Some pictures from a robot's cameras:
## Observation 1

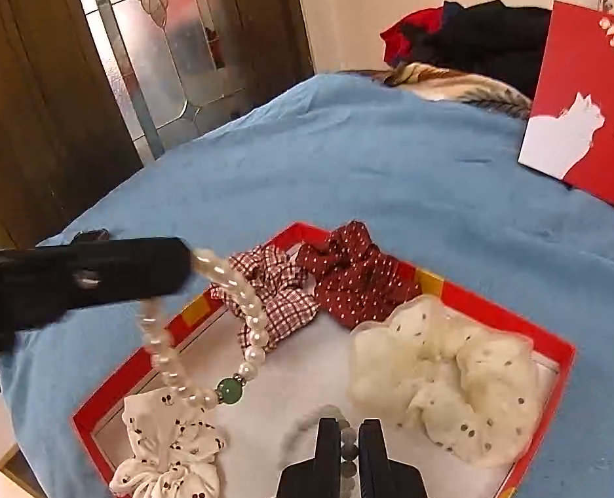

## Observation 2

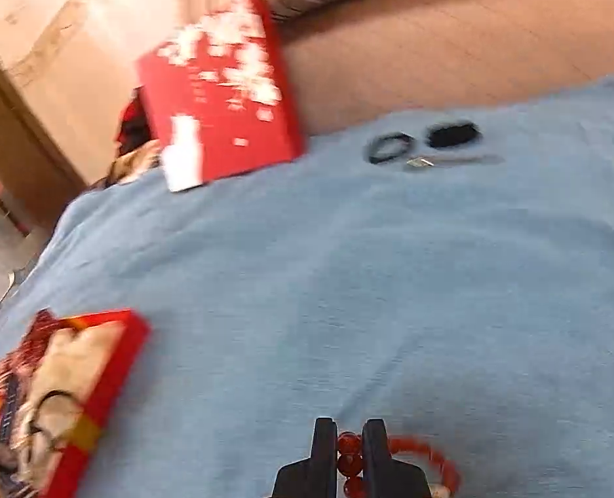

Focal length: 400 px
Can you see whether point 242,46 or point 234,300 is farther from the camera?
Probably point 242,46.
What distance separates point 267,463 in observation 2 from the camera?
Close to 8 inches.
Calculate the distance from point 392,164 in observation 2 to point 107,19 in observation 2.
Roughly 39 inches.
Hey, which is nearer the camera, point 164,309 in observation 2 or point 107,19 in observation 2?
I'd say point 164,309 in observation 2.
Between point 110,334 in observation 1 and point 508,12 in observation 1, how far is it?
32 inches or so.
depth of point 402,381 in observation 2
The depth is 8 inches.
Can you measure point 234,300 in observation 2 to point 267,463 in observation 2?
I get 6 inches.
